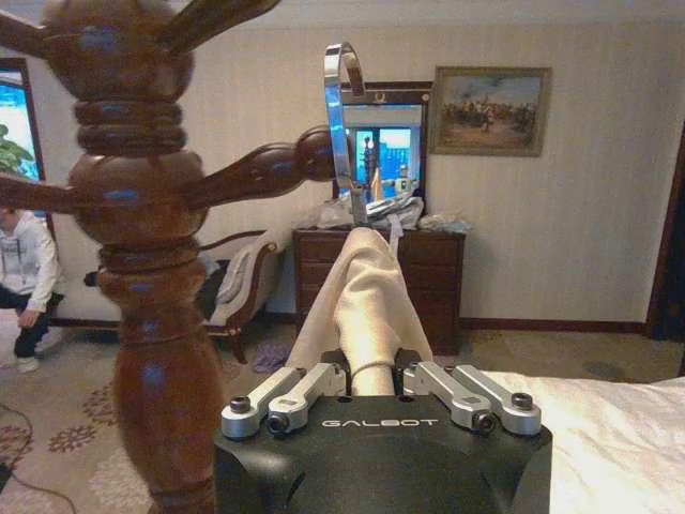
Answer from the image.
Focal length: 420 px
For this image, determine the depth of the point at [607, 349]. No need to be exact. 313 centimeters, roughly.
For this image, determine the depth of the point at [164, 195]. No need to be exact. 27 centimeters, roughly.
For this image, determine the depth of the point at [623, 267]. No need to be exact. 332 centimeters, roughly.
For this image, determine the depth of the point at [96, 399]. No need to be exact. 246 centimeters, roughly.
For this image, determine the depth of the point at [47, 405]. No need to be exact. 240 centimeters, roughly.
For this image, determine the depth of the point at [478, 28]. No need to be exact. 299 centimeters, roughly.
